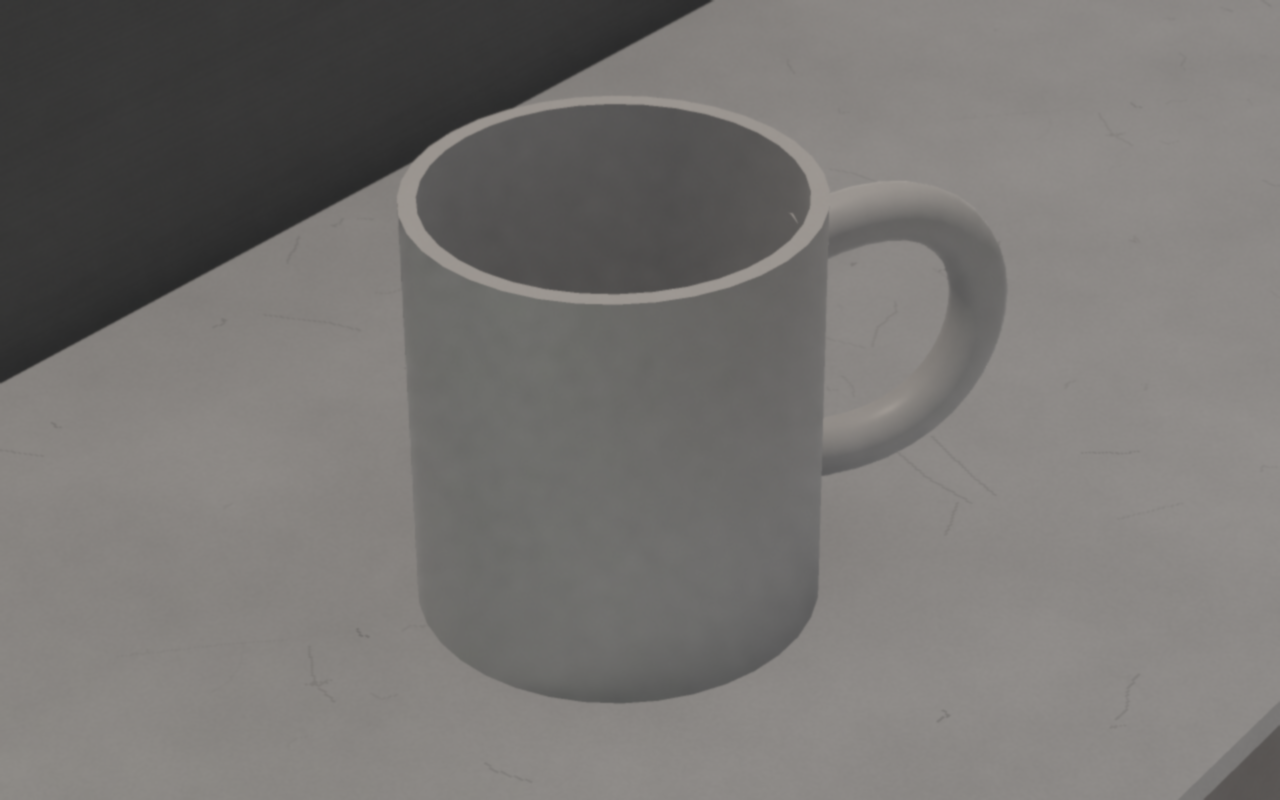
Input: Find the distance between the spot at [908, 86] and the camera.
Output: 0.703m
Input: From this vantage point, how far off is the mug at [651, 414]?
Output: 0.487m
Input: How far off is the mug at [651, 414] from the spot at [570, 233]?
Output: 0.066m
